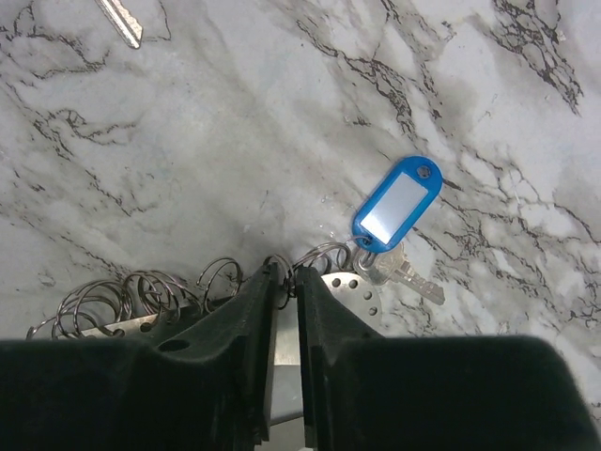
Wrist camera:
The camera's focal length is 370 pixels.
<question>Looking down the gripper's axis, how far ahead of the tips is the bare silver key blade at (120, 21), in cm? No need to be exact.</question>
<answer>about 7 centimeters</answer>
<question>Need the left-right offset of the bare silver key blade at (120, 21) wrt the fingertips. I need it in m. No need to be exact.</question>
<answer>left 0.06 meters</answer>
